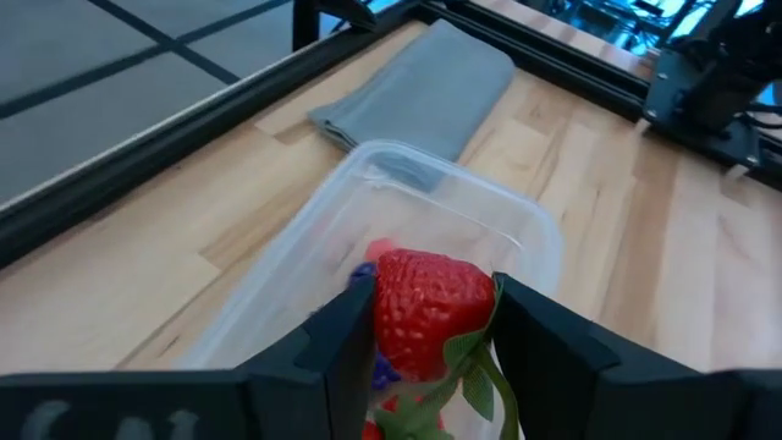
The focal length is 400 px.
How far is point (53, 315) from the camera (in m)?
0.218
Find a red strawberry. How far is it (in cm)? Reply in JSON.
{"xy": [435, 289], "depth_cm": 8.9}
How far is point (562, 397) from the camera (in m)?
0.067
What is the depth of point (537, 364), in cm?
7.6
